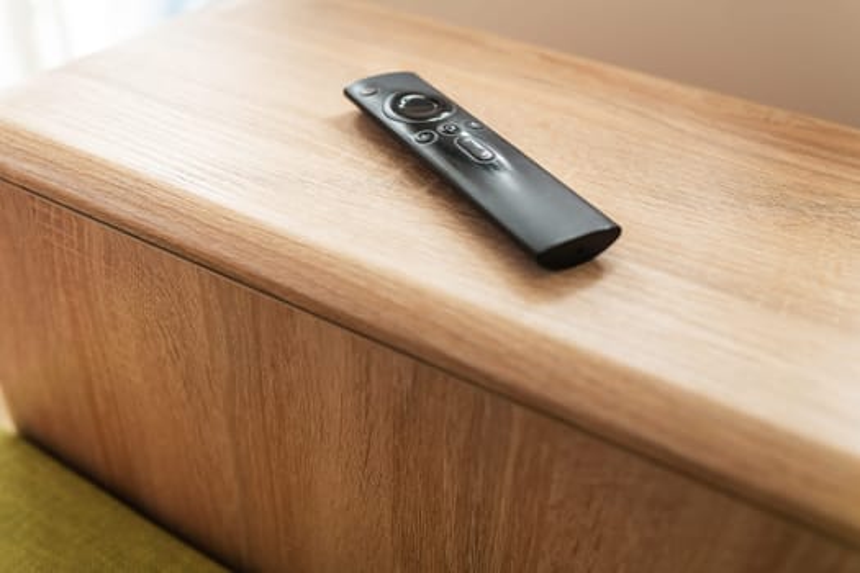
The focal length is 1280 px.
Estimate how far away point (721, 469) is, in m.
0.415
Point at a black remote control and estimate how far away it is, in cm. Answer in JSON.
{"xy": [488, 171], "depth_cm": 50.1}
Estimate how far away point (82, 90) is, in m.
0.562
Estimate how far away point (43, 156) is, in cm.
52.0
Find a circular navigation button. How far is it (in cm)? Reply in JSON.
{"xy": [416, 107], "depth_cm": 54.7}
